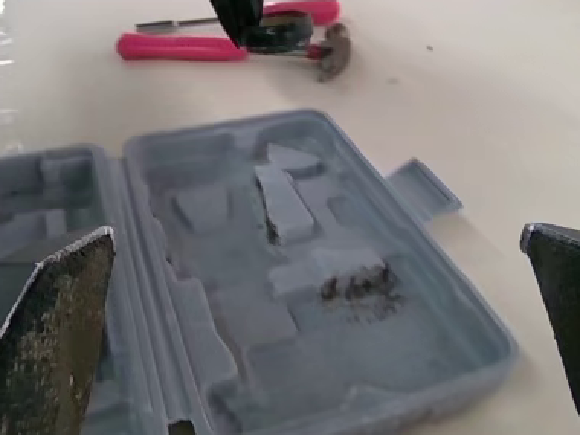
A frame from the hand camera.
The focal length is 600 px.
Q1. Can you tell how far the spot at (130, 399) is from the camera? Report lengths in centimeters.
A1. Approximately 20.7 centimeters.

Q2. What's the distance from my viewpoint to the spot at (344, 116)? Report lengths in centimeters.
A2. Approximately 38.8 centimeters.

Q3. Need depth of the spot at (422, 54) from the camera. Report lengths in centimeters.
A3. Approximately 47.1 centimeters.

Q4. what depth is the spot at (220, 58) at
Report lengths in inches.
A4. Approximately 17.6 inches.

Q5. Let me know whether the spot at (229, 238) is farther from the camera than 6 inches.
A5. Yes.

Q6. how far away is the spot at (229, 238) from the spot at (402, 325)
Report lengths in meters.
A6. Approximately 0.095 meters.

